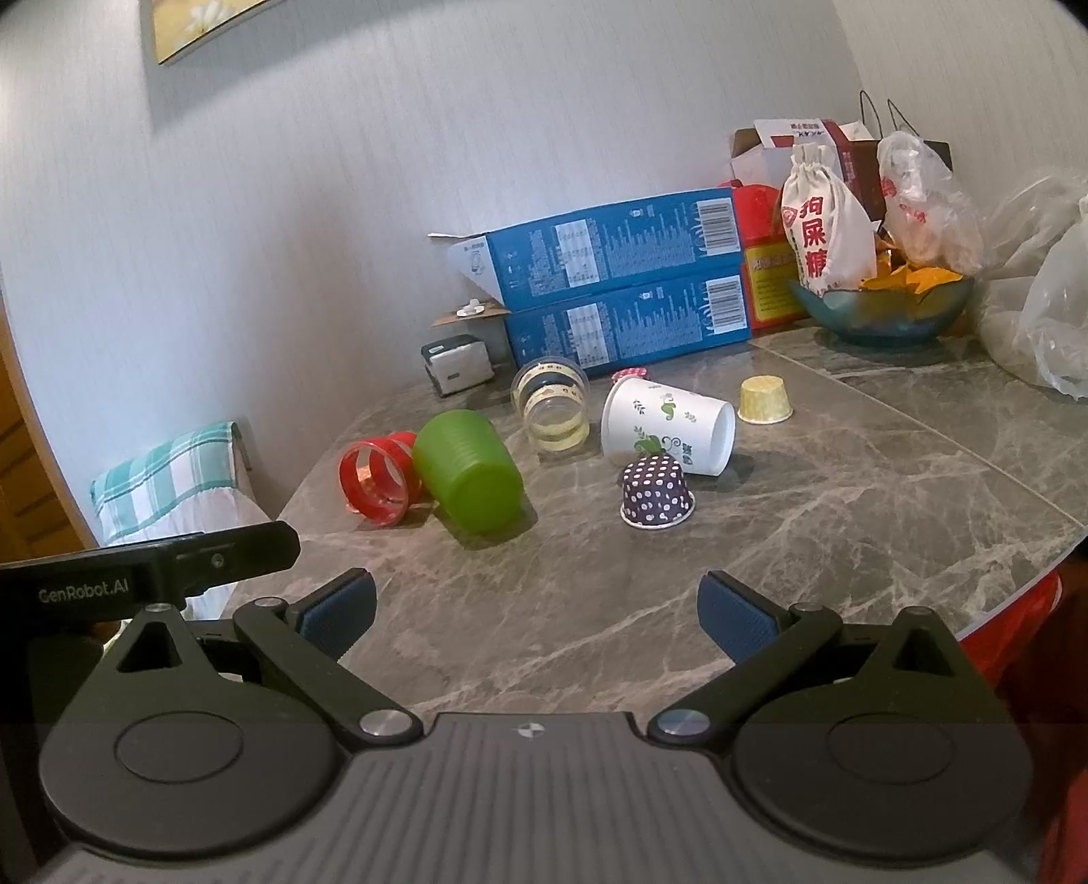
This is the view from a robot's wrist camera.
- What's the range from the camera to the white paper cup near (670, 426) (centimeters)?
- 33.6 cm
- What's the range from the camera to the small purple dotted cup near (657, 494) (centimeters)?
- 30.8 cm
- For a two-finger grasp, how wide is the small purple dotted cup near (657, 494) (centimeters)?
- 4.3 cm
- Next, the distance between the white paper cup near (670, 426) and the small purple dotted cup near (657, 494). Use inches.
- 2.1 in
